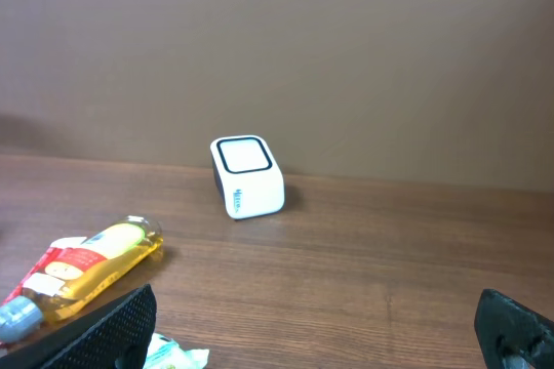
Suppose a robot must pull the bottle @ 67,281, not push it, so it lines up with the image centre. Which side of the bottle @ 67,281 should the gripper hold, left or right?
right
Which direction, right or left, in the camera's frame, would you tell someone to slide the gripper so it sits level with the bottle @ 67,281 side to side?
left
